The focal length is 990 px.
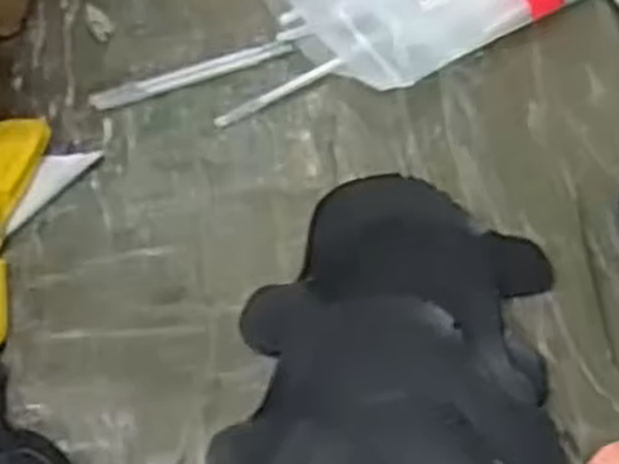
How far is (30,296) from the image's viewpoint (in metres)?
0.472

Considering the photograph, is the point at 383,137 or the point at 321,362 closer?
the point at 321,362

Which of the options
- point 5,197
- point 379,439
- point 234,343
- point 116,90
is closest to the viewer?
point 379,439

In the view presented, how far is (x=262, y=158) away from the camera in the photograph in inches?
20.27

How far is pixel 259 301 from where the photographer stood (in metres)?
0.449

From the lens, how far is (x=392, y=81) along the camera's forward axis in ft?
1.735

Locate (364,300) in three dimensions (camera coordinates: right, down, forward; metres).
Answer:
(0.025, 0.031, 0.442)

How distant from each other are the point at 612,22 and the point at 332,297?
261mm

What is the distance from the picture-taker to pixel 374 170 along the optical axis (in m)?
0.511

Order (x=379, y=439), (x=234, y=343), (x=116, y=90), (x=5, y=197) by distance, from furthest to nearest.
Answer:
(x=116, y=90) > (x=5, y=197) > (x=234, y=343) > (x=379, y=439)

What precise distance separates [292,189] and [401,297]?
0.307ft

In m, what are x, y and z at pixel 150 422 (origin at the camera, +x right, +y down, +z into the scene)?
(-0.068, 0.082, 0.428)

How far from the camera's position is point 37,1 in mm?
601

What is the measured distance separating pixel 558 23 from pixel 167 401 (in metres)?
0.315

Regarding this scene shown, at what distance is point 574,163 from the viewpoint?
0.506m

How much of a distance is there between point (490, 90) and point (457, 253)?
0.122 meters

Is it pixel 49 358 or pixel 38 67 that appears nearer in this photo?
pixel 49 358

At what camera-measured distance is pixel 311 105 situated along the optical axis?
534mm

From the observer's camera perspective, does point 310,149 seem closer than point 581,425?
No

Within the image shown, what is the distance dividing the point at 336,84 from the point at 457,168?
0.283 feet

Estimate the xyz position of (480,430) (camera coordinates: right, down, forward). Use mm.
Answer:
(71, 83, 408)

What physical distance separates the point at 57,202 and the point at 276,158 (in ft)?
0.363

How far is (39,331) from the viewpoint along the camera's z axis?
460 mm
